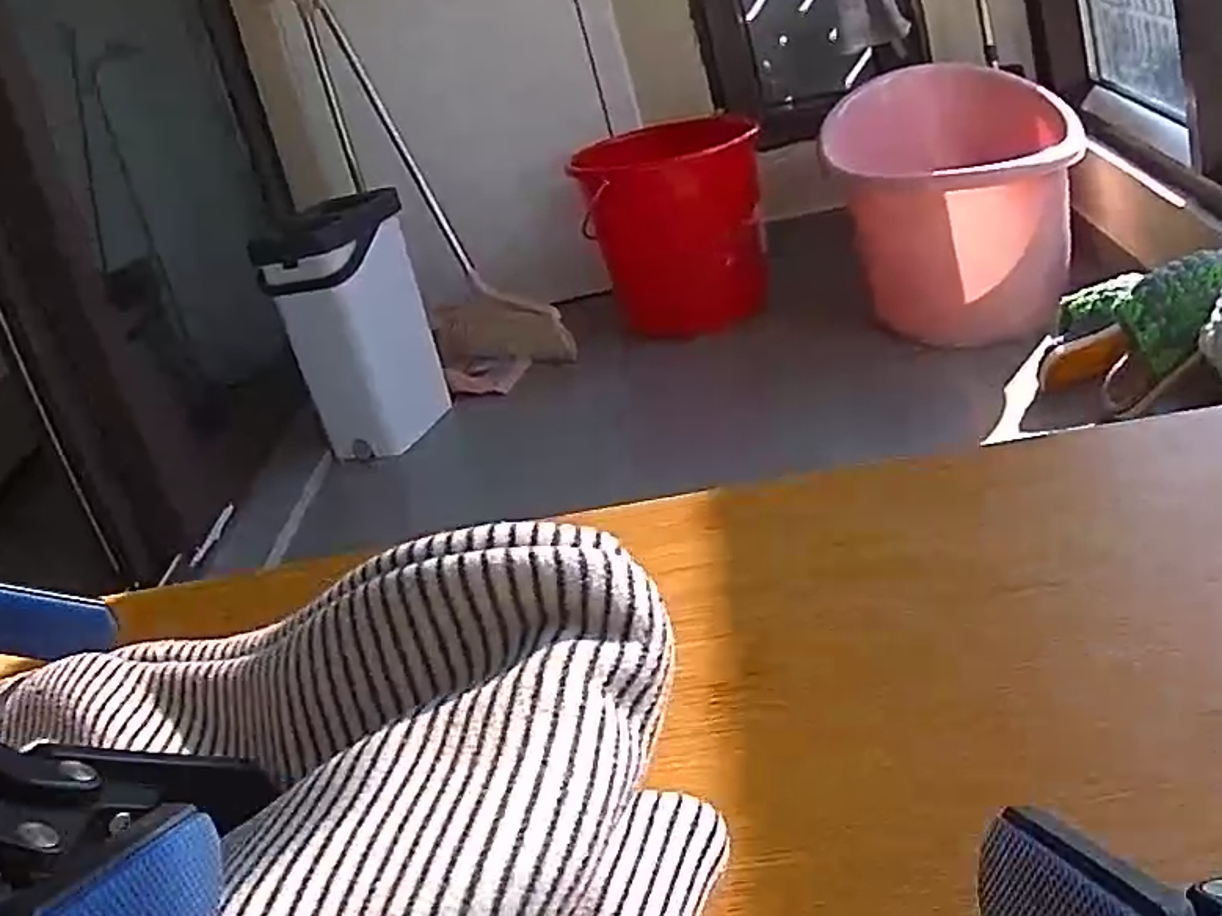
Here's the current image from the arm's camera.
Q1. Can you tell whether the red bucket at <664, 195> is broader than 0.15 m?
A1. Yes.

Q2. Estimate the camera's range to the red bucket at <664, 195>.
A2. Approx. 1.88 m.

